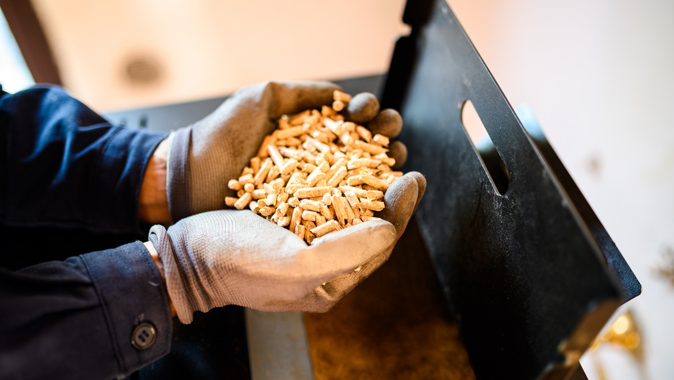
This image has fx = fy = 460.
Is the breadth of the pile of wood pellets @ 317,172 smaller than 0.06 m?
Answer: No
Distance, the jacket cuff @ 132,303 to the pile of wood pellets @ 317,172? No need to be exact.
Answer: Around 0.17 m
longest dimension the knitted glove cuff @ 172,273
No need to be exact.
Answer: Around 0.08 m
